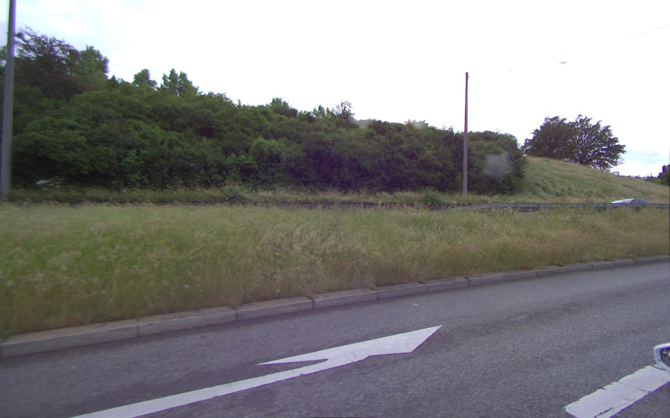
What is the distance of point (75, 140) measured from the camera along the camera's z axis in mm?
17415

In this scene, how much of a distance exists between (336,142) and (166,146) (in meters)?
11.5

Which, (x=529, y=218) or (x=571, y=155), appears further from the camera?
(x=571, y=155)

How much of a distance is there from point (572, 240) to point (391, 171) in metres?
20.0

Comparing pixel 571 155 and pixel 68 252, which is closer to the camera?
pixel 68 252

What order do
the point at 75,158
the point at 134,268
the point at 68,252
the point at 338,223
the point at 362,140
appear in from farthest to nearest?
the point at 362,140 → the point at 75,158 → the point at 338,223 → the point at 68,252 → the point at 134,268

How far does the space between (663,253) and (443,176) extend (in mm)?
20084

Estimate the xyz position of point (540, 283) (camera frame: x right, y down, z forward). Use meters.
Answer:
(4.15, 1.40, 7.02)

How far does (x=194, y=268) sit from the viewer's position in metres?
5.14

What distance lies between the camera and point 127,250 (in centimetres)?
555

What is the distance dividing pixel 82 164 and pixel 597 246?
2215 centimetres

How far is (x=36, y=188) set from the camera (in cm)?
1796

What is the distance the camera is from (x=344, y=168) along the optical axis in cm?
2587

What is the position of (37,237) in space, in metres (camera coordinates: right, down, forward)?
(-4.51, 0.38, 5.17)

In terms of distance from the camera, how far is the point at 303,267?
17.4ft

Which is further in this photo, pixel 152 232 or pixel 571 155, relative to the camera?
pixel 571 155

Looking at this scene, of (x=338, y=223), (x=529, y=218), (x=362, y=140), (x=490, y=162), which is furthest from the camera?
(x=490, y=162)

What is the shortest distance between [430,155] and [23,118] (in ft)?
89.0

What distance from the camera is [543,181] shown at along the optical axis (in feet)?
124

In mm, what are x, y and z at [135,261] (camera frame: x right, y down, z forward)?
(-2930, 698, 4985)

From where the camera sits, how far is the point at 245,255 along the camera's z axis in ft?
18.7

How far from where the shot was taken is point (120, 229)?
19.3 ft

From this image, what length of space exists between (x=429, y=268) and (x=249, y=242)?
3616 millimetres
